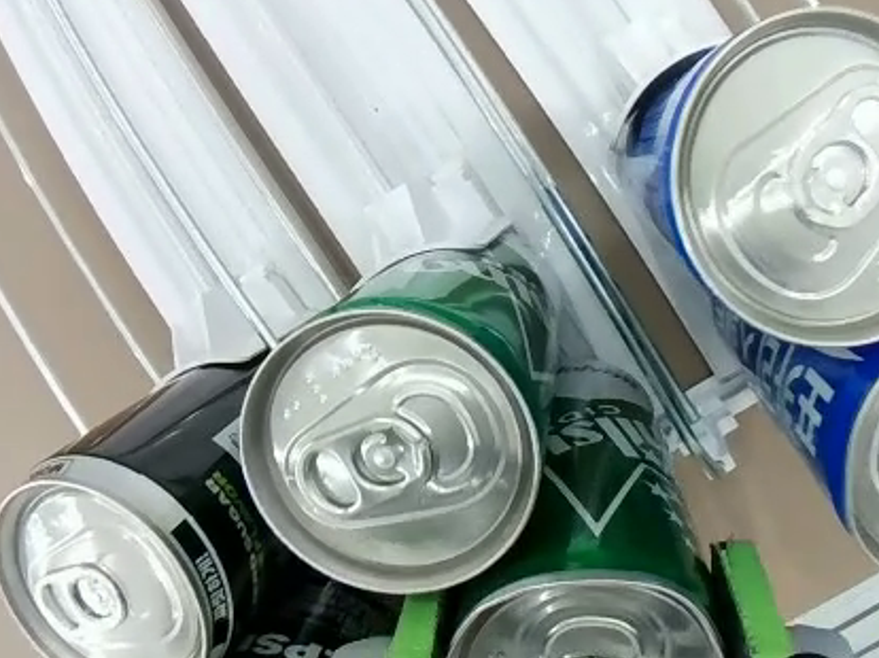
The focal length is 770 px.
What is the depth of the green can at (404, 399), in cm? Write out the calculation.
Physical span: about 4.7 cm
Opposite edges: (334, 305), (511, 542)
Span in pixels = sqrt((511 - 334)^2 + (542 - 305)^2) = 296 px
Distance from the camera = focal length * physical span / span in pixels = 770 * 4.7 / 296 = 12.2 cm
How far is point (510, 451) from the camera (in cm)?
12.2
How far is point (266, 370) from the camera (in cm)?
12.3
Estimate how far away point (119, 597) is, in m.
0.14
